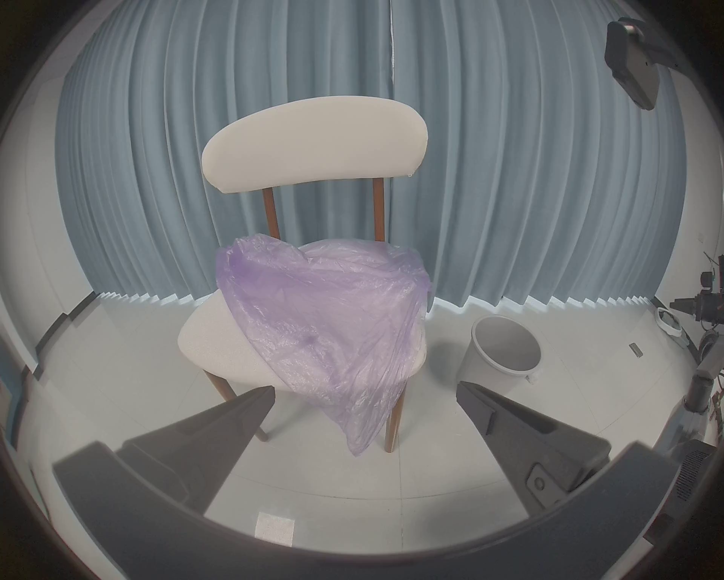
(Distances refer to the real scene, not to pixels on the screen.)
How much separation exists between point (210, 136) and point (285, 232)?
19.13 inches

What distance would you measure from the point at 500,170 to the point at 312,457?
1.181 m

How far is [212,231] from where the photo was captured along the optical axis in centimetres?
78.1

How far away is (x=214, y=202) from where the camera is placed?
0.648 metres

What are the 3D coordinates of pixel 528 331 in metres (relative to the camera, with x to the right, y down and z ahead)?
(0.526, 0.130, 0.499)

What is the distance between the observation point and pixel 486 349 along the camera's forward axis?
2.040 feet

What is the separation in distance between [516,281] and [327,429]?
3.509ft

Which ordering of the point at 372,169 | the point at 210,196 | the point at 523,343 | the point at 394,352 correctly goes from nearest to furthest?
the point at 394,352 → the point at 372,169 → the point at 523,343 → the point at 210,196

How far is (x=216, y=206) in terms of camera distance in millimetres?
662

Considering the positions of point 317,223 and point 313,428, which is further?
point 317,223

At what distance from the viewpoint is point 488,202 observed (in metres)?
0.629

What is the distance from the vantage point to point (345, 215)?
72.4 centimetres

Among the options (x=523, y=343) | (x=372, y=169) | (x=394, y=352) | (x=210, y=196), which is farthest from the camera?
(x=210, y=196)

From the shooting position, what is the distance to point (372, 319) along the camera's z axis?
0.850 ft

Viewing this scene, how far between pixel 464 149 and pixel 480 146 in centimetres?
5.9

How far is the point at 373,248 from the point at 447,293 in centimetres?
67.2

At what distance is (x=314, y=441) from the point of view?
1.577 ft

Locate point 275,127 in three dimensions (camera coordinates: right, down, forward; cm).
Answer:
(-17.5, -33.0, 30.0)

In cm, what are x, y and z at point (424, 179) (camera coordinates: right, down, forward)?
(23.3, -41.8, 65.4)

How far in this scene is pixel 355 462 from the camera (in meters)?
0.429

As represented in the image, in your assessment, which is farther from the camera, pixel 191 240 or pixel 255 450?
pixel 191 240

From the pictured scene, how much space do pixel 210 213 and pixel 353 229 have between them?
0.638 metres

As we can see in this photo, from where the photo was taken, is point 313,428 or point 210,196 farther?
point 210,196
